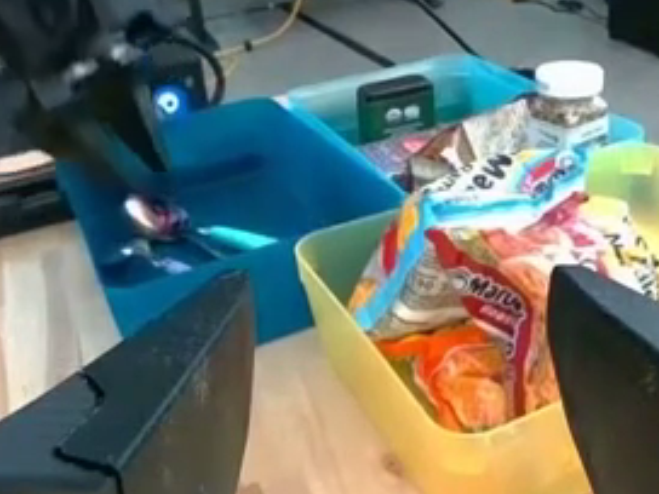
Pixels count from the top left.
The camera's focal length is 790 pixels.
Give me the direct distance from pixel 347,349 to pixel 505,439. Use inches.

4.4

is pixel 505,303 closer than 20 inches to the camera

Yes

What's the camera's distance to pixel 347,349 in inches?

15.9

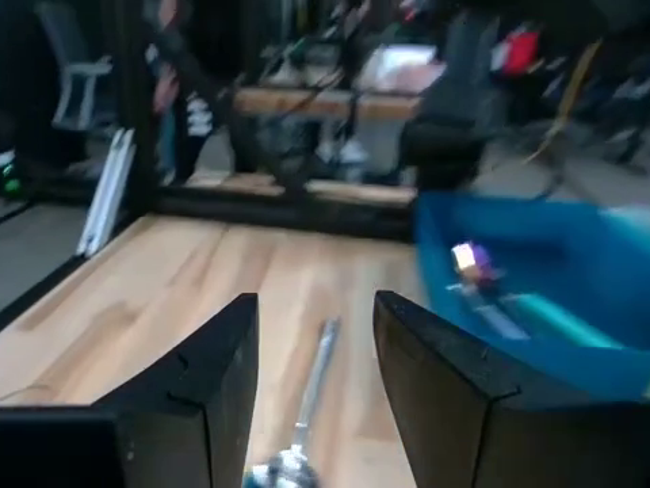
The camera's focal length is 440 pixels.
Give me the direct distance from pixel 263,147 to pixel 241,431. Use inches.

17.6

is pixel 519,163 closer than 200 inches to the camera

Yes

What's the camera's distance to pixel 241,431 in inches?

3.2

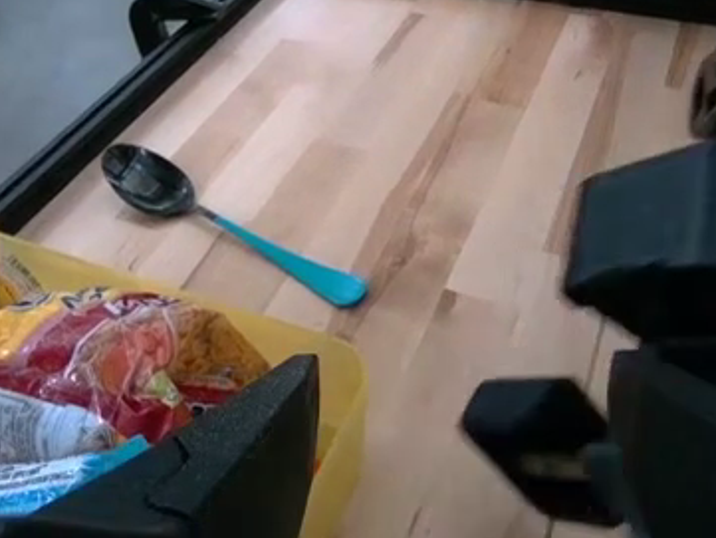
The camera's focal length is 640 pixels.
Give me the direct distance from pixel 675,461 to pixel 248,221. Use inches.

13.8

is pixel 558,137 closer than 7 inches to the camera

No

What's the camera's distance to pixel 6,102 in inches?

87.9

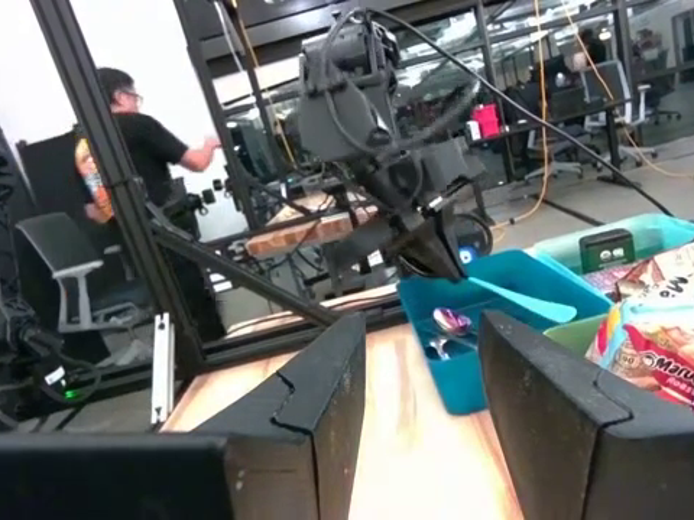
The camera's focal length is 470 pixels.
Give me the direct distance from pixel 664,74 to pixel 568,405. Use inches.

211.3

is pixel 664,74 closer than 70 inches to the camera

No

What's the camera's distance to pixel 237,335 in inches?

31.1

